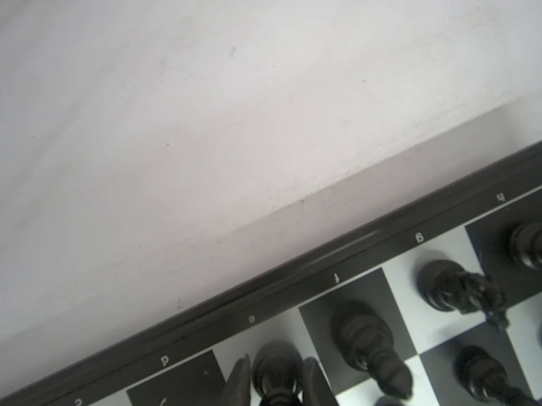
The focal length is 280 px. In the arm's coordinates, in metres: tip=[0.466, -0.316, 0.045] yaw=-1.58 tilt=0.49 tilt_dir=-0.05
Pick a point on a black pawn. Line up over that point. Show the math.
Black pawn: pixel (479, 371)
Where the gripper would land: (275, 378)
Error right in the picture ≈ 0.075 m
Error up in the picture ≈ -0.002 m
Picture right, in the arm's axes = (cos(yaw), sin(yaw)) = (cos(-1.58), sin(-1.58)) = (-0.009, -1.000)
Picture up, in the arm's axes = (-sin(yaw), cos(yaw)) = (1.000, -0.009)
Move = error right × picture right + error up × picture up = 0.075 × (-0.009, -1.000) + (-0.002) × (1.000, -0.009) = (-0.003, -0.075) m
Goal = tip + move = (0.466, -0.316) + (-0.003, -0.075) = (0.463, -0.391) m
Distance to move = √((-0.003)² + (-0.075)²) = 0.075 m
Lined up already (within 0.02 m)? 0.075 ≥ 0.02, so no
